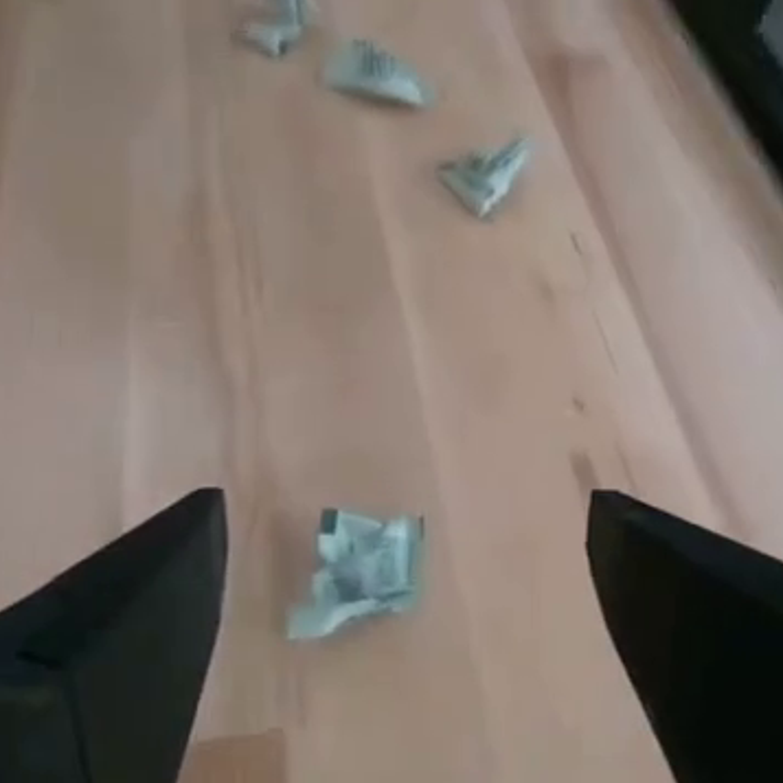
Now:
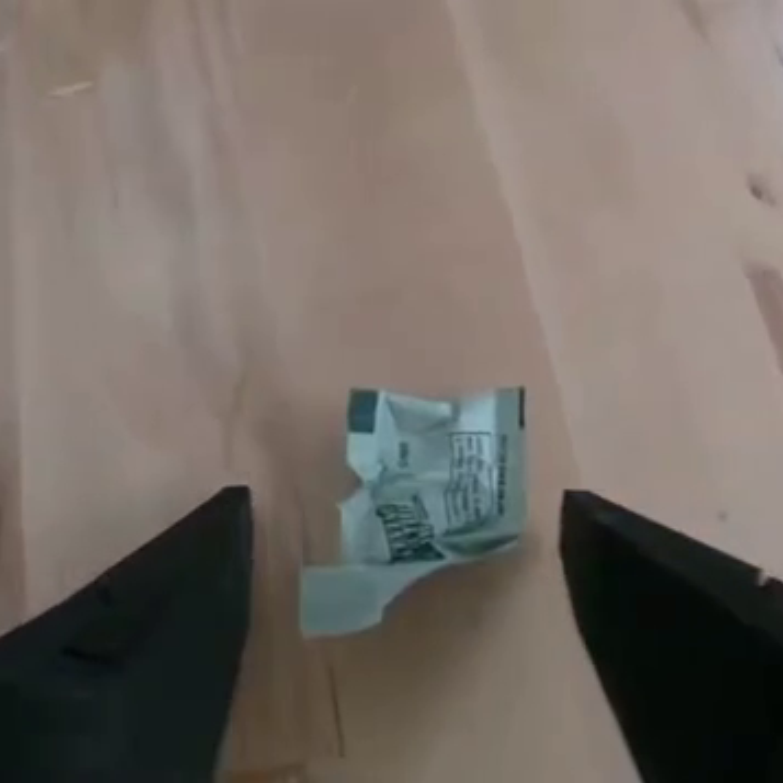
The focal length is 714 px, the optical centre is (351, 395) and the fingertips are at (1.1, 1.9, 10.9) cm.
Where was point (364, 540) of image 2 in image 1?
[326, 593]
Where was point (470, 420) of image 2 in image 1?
[392, 532]
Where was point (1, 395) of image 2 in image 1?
[114, 503]
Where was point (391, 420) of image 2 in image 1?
[345, 528]
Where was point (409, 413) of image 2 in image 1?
[355, 525]
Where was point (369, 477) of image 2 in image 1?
[331, 559]
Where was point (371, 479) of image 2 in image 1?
[332, 560]
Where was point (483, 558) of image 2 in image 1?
[395, 606]
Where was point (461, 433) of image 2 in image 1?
[386, 537]
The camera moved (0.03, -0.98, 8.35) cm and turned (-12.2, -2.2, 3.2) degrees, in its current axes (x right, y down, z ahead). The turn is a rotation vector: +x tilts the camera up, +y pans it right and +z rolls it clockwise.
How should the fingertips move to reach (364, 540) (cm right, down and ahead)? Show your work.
In image 1: (326, 593)
Lens distortion: small
Corrected for the turn = (326, 593) rotated by (12.2, 2.2, -3.2) degrees = (360, 436)
Shift in y = 436 − 540 = -104 px
Pixels from centre = 436 − 395 = 41 px
Depth = (focal length × move down − pixels from centre × move ahead) / shift = (714 × (-0.98) − 41 × 8.35) / (-104) = (-699.72 − 342.35) / (-104) = -1042.07 / (-104) = 10.0 cm
Right of the camera = (x − centre x) × depth / focal length = (364 − 351) × 10.0 / 714 = 0.2 cm
Down from the camera = (y − centre y) × depth / focal length = (540 − 395) × 10.0 / 714 = 2.0 cm
Offset = (right, down, depth) − fingertips = (0.2, 2.0, 10.0) − (1.1, 1.9, 10.9) = (-0.9, 0.1, -0.9) cm
Between the fingers? yes
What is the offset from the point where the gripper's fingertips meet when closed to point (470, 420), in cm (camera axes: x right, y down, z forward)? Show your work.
In image 1: (392, 532)
Lens distortion: small
Corrected for the turn = (392, 532) rotated by (12.2, 2.2, -3.2) degrees = (422, 375)
Shift in x = 422 − 470 = -48 px
Pixels from centre = 422 − 351 = 71 px
Depth = (focal length × move right − pixels from centre × move ahead) / shift = (714 × 0.03 − 71 × 8.35) / (-48) = (21.42 − 592.85) / (-48) = -571.43 / (-48) = 11.9 cm
Right of the camera = (x − centre x) × depth / focal length = (470 − 351) × 11.9 / 714 = 2.0 cm
Down from the camera = (y − centre y) × depth / focal length = (420 − 395) × 11.9 / 714 = 0.4 cm
Offset = (right, down, depth) − fingertips = (2.0, 0.4, 11.9) − (1.1, 1.9, 10.9) = (0.9, -1.5, 1.0) cm
Between the fingers? maybe
